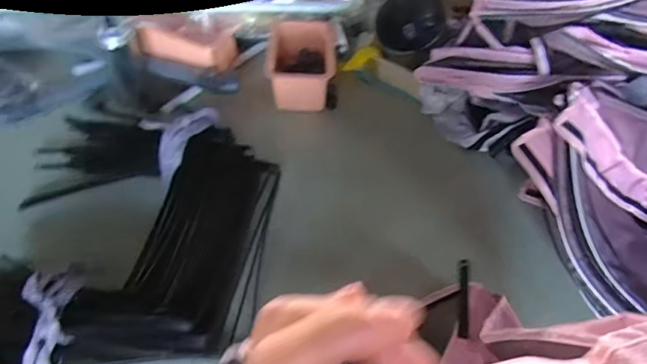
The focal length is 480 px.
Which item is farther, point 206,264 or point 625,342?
point 206,264

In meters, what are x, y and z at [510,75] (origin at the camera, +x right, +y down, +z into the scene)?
(0.319, -0.182, 0.815)

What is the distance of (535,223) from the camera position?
779mm

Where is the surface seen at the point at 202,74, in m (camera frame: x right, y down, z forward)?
(-0.222, -0.198, 0.878)

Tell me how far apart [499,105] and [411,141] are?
0.575ft

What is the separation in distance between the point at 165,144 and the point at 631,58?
77.5 centimetres

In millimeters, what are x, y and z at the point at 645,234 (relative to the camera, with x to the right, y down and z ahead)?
(482, 79, 714)

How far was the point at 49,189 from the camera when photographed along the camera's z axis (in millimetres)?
773

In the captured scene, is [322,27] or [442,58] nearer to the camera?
[442,58]

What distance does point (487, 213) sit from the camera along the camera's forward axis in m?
0.83

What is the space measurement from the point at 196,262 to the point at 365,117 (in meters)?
0.47

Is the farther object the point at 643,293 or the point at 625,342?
the point at 643,293

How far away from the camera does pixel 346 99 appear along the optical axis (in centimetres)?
95.8

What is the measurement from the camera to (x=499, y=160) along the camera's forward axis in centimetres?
88.3

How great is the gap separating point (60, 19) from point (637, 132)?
110.9cm

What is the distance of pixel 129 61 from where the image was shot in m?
0.85

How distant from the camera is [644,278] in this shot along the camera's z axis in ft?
2.25

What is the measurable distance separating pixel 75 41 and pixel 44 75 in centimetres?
9.9

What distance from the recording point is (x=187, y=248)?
64.3 cm

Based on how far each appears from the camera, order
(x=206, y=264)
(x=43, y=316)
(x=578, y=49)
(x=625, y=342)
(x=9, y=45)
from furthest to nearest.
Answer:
1. (x=9, y=45)
2. (x=578, y=49)
3. (x=206, y=264)
4. (x=43, y=316)
5. (x=625, y=342)

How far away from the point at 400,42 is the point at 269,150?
0.34 meters

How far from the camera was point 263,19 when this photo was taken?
0.90m

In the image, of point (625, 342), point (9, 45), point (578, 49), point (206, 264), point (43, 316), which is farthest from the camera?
point (9, 45)
